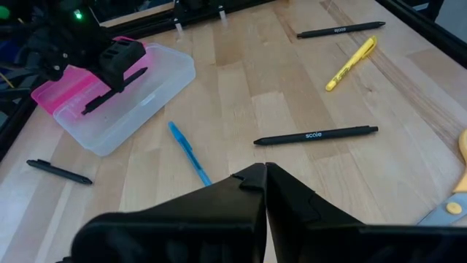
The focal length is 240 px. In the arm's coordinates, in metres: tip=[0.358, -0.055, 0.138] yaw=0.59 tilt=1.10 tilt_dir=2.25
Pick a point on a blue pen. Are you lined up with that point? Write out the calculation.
Blue pen: pixel (177, 134)
Spot straight below the gripper: (277, 261)
Offset right in the picture ~ -0.120 m
Offset up in the picture ~ 0.166 m
Picture right, in the arm's axes = (cos(yaw), sin(yaw)) = (cos(0.59), sin(0.59)) = (0.831, 0.556)
Picture up, in the arm's axes = (-sin(yaw), cos(yaw)) = (-0.556, 0.831)
Move = offset right * picture right + offset up * picture up = -0.120 * (0.831, 0.556) + 0.166 * (-0.556, 0.831) = (-0.192, 0.071) m
New position = tip + move = (0.358, -0.055) + (-0.192, 0.071) = (0.166, 0.016) m
Distance to move = sqrt((-0.192)**2 + 0.071**2) = 0.205 m
Lined up (within 0.02 m)? 0.205 >= 0.02, so no
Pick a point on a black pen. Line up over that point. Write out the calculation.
Black pen: pixel (363, 130)
Spot straight below the gripper: (277, 261)
Offset right in the picture ~ 0.117 m
Offset up in the picture ~ 0.130 m
Picture right, in the arm's axes = (cos(yaw), sin(yaw)) = (cos(0.59), sin(0.59)) = (0.831, 0.556)
Picture up, in the arm's axes = (-sin(yaw), cos(yaw)) = (-0.556, 0.831)
Move = offset right * picture right + offset up * picture up = 0.117 * (0.831, 0.556) + 0.130 * (-0.556, 0.831) = (0.025, 0.173) m
New position = tip + move = (0.358, -0.055) + (0.025, 0.173) = (0.383, 0.118) m
Distance to move = sqrt(0.025**2 + 0.173**2) = 0.175 m
Lined up before moving (within 0.02 m)? 0.175 >= 0.02, so no
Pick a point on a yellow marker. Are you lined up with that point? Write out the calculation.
Yellow marker: pixel (368, 46)
Spot straight below the gripper: (277, 261)
Offset right in the picture ~ 0.176 m
Offset up in the picture ~ 0.283 m
Picture right, in the arm's axes = (cos(yaw), sin(yaw)) = (cos(0.59), sin(0.59)) = (0.831, 0.556)
Picture up, in the arm's axes = (-sin(yaw), cos(yaw)) = (-0.556, 0.831)
Move = offset right * picture right + offset up * picture up = 0.176 * (0.831, 0.556) + 0.283 * (-0.556, 0.831) = (-0.011, 0.333) m
New position = tip + move = (0.358, -0.055) + (-0.011, 0.333) = (0.347, 0.278) m
Distance to move = sqrt((-0.011)**2 + 0.333**2) = 0.333 m
Lined up (within 0.02 m)? 0.333 >= 0.02, so no
